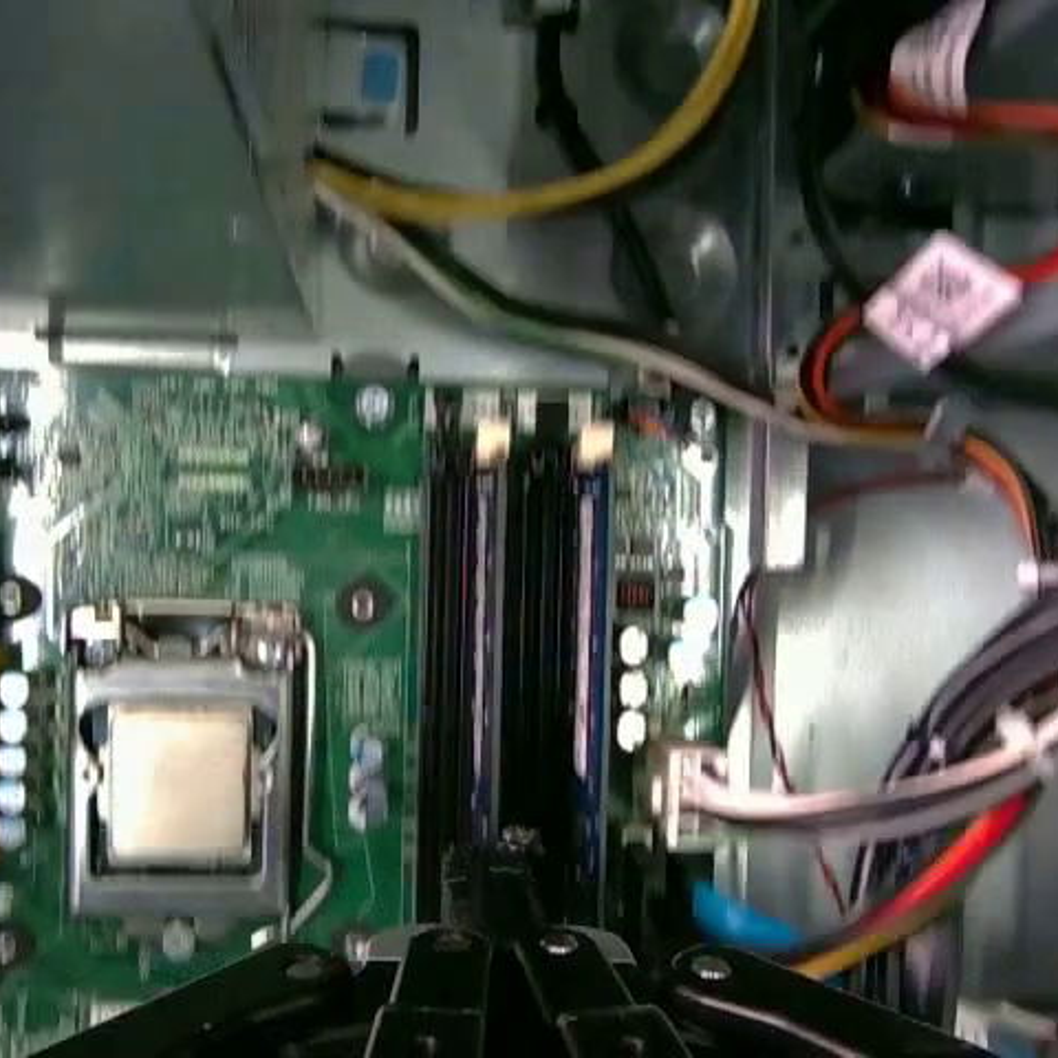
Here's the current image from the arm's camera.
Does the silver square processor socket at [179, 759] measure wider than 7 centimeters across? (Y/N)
N

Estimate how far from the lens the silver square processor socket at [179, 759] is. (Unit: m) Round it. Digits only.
0.18

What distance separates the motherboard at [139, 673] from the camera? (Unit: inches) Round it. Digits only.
7

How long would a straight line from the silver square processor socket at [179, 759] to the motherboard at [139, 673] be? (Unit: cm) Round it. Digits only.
2

